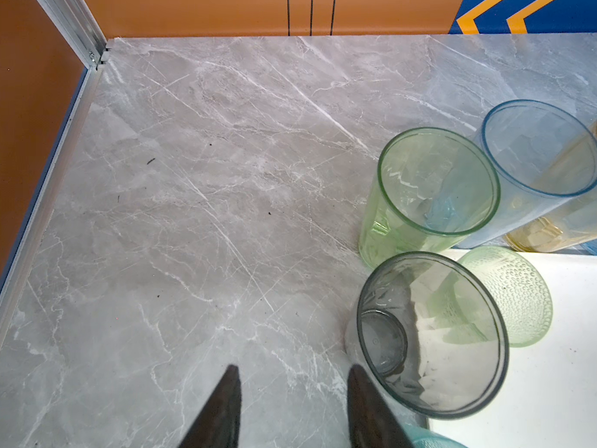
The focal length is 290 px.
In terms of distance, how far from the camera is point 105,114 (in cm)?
40.7

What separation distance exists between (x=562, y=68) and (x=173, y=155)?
58.4 cm

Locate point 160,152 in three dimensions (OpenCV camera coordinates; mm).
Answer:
(-184, -89, 381)

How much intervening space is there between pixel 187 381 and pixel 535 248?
37.4 cm

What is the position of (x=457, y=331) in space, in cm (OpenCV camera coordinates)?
(11.1, 7.1, 20.7)

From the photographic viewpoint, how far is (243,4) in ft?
1.497

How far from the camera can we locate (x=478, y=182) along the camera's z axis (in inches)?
8.42

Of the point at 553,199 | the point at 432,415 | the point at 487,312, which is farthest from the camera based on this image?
the point at 553,199

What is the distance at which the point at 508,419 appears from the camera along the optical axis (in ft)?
0.876

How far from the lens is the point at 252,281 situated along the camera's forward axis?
1.038 ft

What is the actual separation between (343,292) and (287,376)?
0.312 feet

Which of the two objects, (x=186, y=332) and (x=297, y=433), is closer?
(x=297, y=433)

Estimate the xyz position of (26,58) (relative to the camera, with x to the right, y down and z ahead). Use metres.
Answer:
(-0.374, -0.213, 0.390)

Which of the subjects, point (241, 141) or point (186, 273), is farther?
point (241, 141)

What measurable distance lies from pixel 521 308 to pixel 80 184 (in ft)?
1.613

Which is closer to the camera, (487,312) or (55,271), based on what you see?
(487,312)

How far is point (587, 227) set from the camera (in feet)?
0.816

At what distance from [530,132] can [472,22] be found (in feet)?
1.184

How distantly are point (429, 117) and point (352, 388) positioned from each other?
1.312 feet

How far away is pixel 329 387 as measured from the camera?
0.913ft

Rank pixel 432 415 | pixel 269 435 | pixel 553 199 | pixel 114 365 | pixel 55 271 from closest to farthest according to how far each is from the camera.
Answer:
pixel 432 415
pixel 553 199
pixel 269 435
pixel 114 365
pixel 55 271

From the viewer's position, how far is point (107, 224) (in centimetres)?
34.2

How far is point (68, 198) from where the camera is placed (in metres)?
0.355
